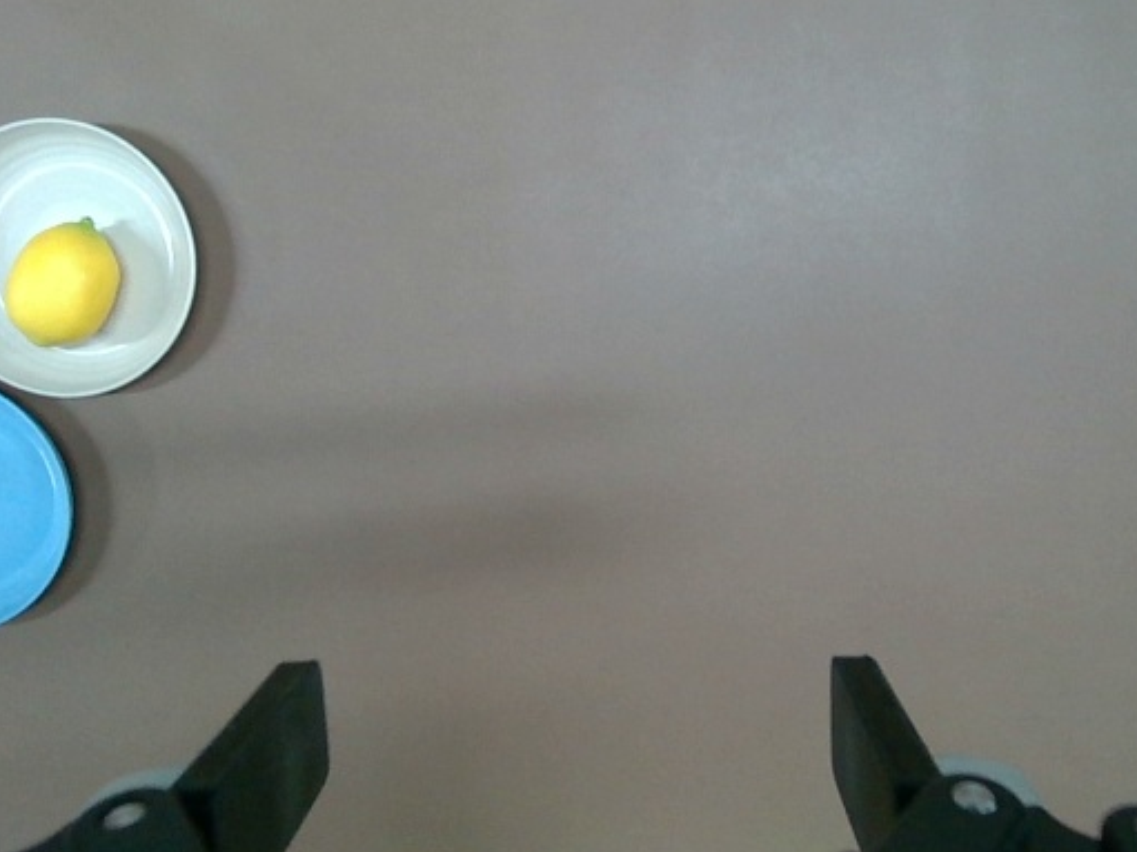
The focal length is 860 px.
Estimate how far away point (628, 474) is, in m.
0.635
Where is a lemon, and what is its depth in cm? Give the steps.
Pixel: (61, 292)
Edges: (31, 238), (94, 333)
Size in the image = √((94 − 31)² + (333 − 238)²) = 114 px
True size ≈ 7.3 cm
Depth = focal length × true size / size in the image = 860 × 7.3 / 114 = 55.1 cm
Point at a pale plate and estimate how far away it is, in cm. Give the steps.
Pixel: (25, 176)
Edges: (57, 119), (57, 394)
Size in the image = 394 − 119 = 275 px
True size ≈ 19.6 cm
Depth = focal length × true size / size in the image = 860 × 19.6 / 275 = 61.3 cm
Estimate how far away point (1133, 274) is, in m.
0.614
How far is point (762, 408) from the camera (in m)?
0.628
